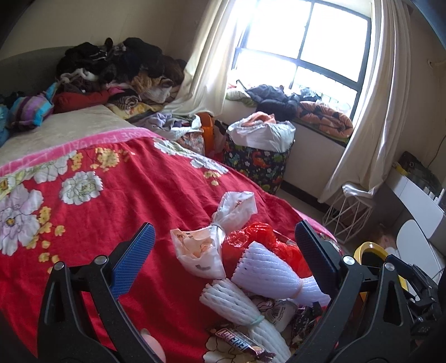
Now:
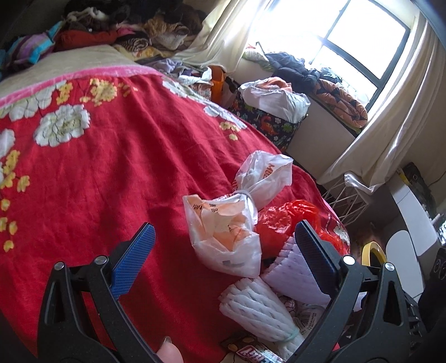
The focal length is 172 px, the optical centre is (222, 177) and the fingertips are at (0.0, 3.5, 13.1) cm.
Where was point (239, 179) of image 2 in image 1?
[213, 215]
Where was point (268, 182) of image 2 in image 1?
[234, 214]
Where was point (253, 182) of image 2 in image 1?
[222, 216]
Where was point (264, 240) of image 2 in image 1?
[227, 253]
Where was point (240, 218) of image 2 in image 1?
[208, 240]
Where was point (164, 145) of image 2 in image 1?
[160, 198]
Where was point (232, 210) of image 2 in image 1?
[202, 235]
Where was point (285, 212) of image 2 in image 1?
[243, 233]
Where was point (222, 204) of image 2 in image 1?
[194, 232]
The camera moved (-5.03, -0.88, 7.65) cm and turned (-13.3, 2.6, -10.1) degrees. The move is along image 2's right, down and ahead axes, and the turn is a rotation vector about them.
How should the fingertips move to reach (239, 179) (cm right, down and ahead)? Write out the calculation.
In image 1: (213, 215)
Lens distortion: small
With the camera's turn undone = (213, 215) rotated by (13.3, -2.6, 10.1) degrees = (203, 172)
Shift in x = 203 − 239 = -36 px
Pixels from centre = 203 − 222 = -19 px
Depth = (focal length × move right − pixels from centre × move ahead) / shift = (172 × (-5.03) − (-19) × 7.65) / (-36) = (-865.16 − (-145.35)) / (-36) = -719.81 / (-36) = 20.0 cm
Right of the camera = (x − centre x) × depth / focal length = (239 − 222) × 20.0 / 172 = 2.0 cm
Down from the camera = (y − centre y) × depth / focal length = (179 − 177) × 20.0 / 172 = 0.2 cm
Offset = (right, down, depth) − fingertips = (2.0, 0.2, 20.0) − (0.0, 3.5, 13.1) = (2.0, -3.3, 6.9) cm
Between the fingers? no
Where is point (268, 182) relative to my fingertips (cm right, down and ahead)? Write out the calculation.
In image 1: (234, 214)
Lens distortion: small
With the camera's turn undone = (234, 214) rotated by (13.3, -2.6, 10.1) degrees = (223, 174)
Shift in x = 223 − 268 = -45 px
Pixels from centre = 223 − 222 = 1 px
Depth = (focal length × move right − pixels from centre × move ahead) / shift = (172 × (-5.03) − 1 × 7.65) / (-45) = (-865.16 − 7.65) / (-45) = -872.81 / (-45) = 19.4 cm
Right of the camera = (x − centre x) × depth / focal length = (268 − 222) × 19.4 / 172 = 5.2 cm
Down from the camera = (y − centre y) × depth / focal length = (182 − 177) × 19.4 / 172 = 0.6 cm
Offset = (right, down, depth) − fingertips = (5.2, 0.6, 19.4) − (0.0, 3.5, 13.1) = (5.2, -2.9, 6.3) cm
Between the fingers? no
